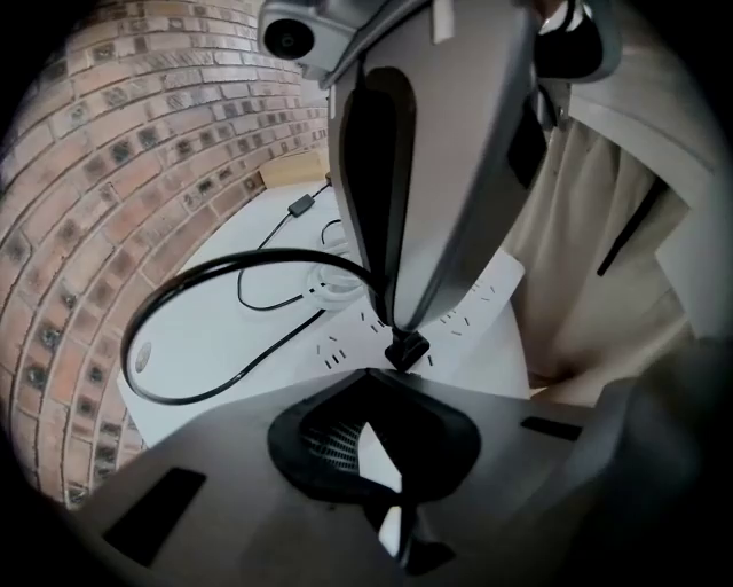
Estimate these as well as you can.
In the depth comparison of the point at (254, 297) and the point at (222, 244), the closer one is the point at (254, 297).
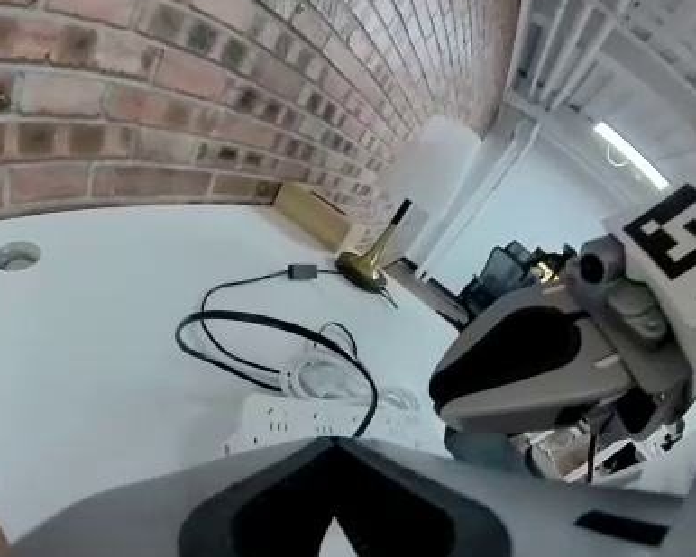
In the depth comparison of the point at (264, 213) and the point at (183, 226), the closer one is the point at (183, 226).
